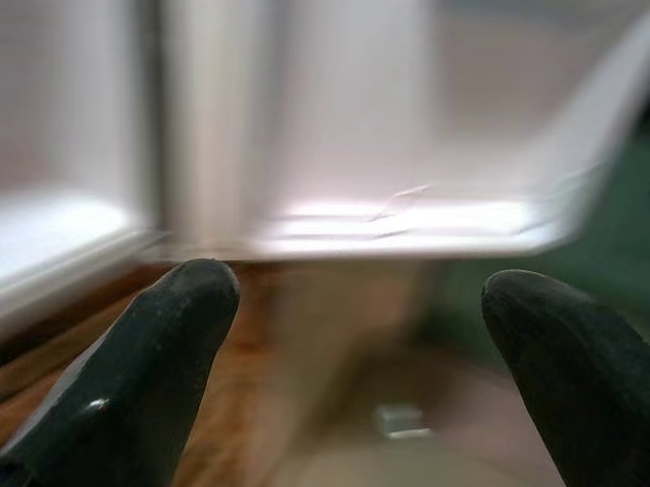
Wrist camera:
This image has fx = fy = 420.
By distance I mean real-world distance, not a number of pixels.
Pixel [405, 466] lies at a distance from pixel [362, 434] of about 115 millimeters.
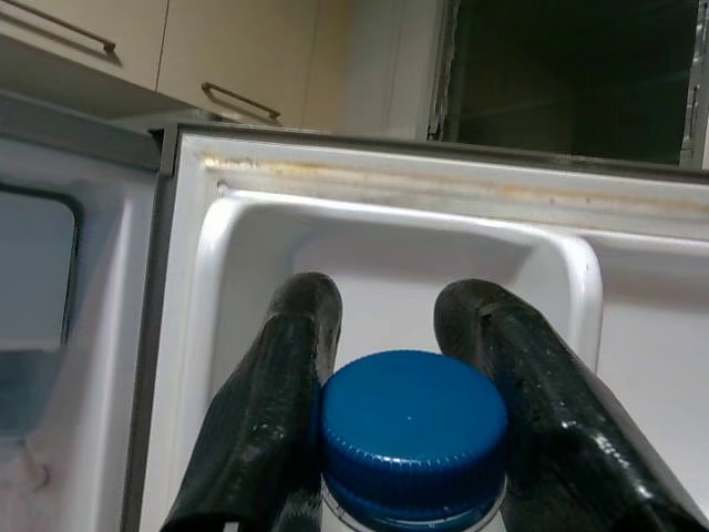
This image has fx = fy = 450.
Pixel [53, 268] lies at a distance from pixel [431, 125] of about 839 millimeters.
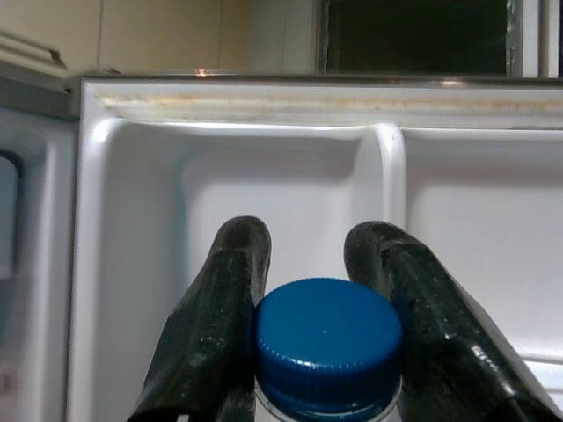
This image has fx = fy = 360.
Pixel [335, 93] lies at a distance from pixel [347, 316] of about 173 millimeters.
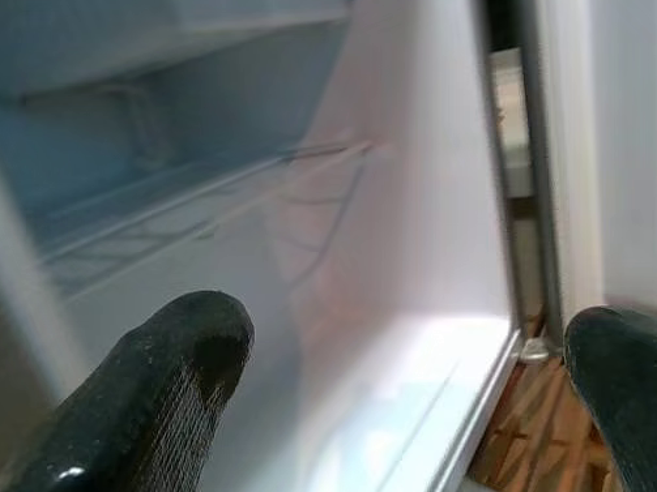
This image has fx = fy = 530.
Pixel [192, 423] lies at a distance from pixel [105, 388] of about 16 millimeters.
